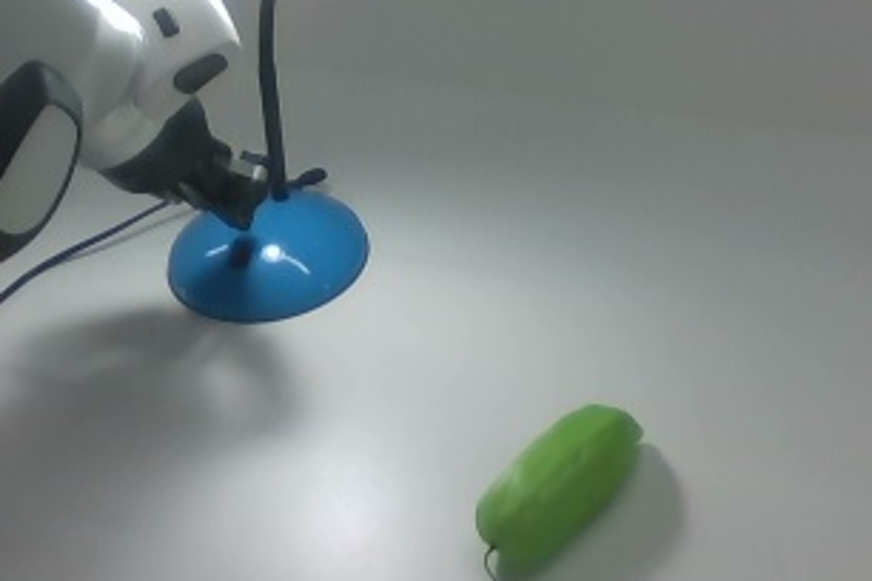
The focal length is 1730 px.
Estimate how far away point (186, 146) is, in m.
1.018
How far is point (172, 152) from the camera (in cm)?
101.0
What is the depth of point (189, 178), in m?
1.059
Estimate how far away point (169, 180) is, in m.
1.026
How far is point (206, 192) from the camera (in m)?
1.080
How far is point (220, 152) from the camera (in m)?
1.050
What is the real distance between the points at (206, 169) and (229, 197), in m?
0.064
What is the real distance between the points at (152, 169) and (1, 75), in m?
0.168
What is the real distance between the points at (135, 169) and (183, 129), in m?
0.037
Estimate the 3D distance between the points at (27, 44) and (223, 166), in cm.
21.1
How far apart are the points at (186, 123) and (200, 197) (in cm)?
8.2
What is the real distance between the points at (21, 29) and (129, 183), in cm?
18.1
